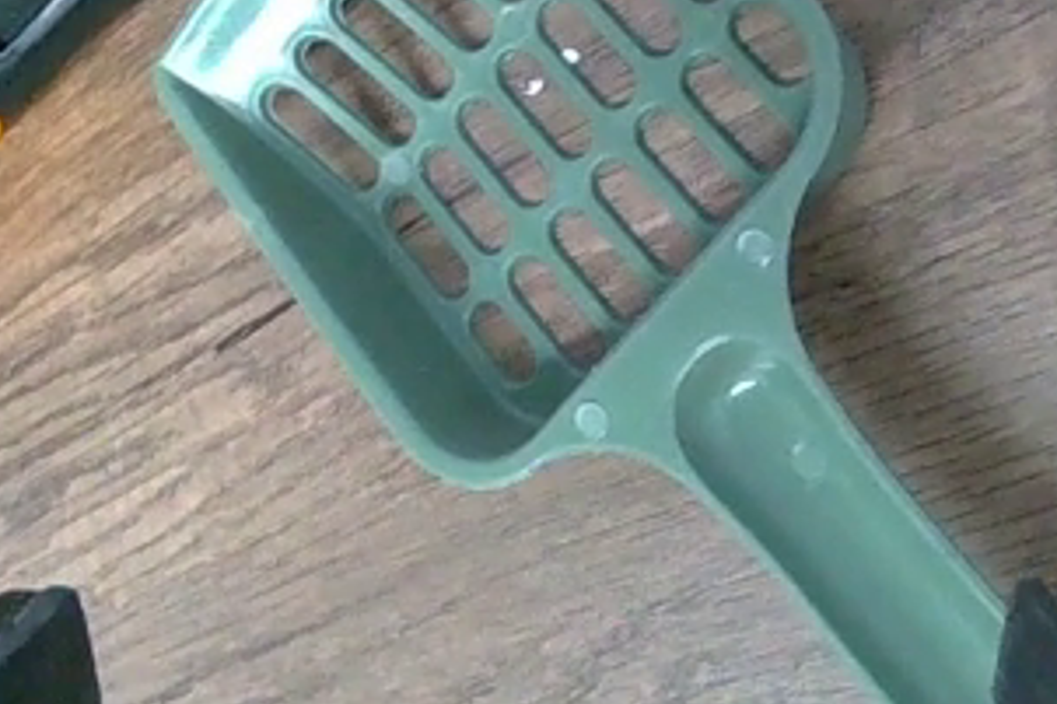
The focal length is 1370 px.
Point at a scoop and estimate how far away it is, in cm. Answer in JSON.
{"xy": [523, 110], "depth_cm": 21.9}
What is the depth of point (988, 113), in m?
0.181
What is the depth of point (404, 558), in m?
0.229
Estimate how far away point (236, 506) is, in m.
0.250
